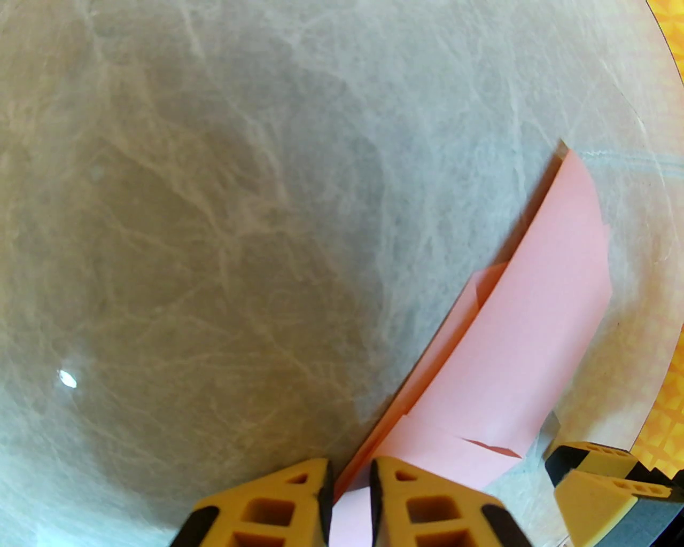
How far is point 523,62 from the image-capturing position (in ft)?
0.27

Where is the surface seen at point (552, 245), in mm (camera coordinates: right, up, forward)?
(74, 14, 108)

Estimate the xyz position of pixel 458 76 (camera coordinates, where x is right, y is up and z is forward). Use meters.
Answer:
(0.030, 0.054, 0.075)

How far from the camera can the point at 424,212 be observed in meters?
0.08

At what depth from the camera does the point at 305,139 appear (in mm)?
65

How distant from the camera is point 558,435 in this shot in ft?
0.53

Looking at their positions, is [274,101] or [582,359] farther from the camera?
[582,359]

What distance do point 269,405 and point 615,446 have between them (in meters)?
0.43

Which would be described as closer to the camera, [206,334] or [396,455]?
[206,334]

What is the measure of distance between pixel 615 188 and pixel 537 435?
0.13 metres

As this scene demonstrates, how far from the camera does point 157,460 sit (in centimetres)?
6.9

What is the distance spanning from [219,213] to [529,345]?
11.1 cm

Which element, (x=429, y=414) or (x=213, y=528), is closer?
(x=213, y=528)

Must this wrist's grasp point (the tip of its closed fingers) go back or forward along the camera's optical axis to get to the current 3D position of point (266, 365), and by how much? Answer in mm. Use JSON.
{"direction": "back", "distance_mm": 17}

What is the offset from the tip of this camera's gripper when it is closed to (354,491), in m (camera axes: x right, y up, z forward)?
(0.009, -0.017, 0.006)

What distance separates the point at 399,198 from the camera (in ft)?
0.26

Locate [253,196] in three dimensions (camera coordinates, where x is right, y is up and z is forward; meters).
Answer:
(-0.016, 0.017, 0.065)

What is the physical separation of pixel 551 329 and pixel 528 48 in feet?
0.34

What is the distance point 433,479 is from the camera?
2.85 inches

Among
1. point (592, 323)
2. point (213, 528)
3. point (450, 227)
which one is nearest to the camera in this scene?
point (213, 528)

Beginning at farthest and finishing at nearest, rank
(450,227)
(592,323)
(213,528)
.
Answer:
1. (592,323)
2. (450,227)
3. (213,528)

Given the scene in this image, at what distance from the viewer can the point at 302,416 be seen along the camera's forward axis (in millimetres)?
82

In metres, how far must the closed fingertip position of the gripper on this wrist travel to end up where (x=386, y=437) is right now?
0.02

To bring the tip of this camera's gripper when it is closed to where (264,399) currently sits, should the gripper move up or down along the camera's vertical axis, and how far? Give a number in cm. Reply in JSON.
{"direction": "up", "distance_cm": 2.1}

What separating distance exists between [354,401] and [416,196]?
52 millimetres

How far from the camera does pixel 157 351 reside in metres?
0.06

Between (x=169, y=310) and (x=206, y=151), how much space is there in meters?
0.03
